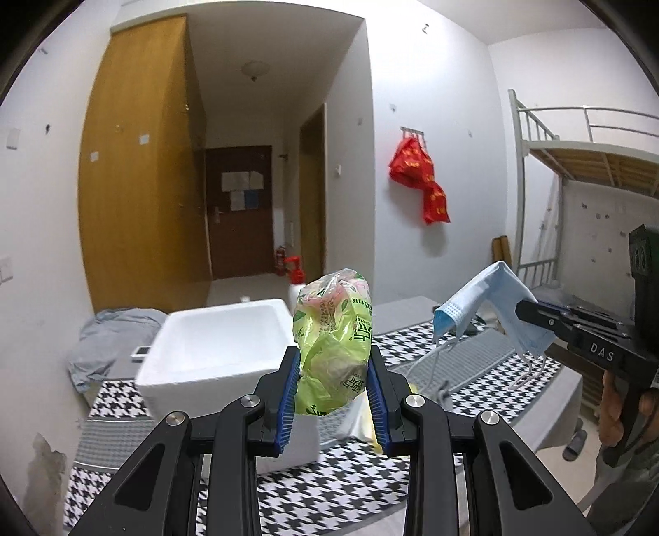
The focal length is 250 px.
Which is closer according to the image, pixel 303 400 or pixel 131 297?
pixel 303 400

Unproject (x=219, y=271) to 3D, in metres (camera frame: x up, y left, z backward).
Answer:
(0.251, 1.755, -3.707)

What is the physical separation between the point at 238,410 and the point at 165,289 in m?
1.499

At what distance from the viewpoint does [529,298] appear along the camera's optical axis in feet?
0.569

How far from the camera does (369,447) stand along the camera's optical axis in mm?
285

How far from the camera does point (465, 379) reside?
0.404 m

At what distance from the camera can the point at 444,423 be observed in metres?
0.061

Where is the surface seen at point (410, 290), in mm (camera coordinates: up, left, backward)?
(-24, -566, -1767)

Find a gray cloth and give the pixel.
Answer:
(107, 342)

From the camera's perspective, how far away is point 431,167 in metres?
1.434

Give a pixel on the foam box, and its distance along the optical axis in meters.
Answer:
(218, 351), 0.339 meters

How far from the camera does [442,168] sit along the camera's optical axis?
1.591m

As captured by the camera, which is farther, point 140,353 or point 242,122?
point 242,122

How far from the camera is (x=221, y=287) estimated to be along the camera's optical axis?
10.995 ft

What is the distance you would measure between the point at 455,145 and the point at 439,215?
2.150 ft

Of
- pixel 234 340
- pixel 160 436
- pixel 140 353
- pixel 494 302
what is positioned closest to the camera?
pixel 160 436

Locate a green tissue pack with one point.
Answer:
[334,342]

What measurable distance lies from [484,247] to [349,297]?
7.757 ft

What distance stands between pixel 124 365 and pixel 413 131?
189.3cm

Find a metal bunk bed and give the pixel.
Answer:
(577,140)

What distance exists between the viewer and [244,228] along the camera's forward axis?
3.680 meters
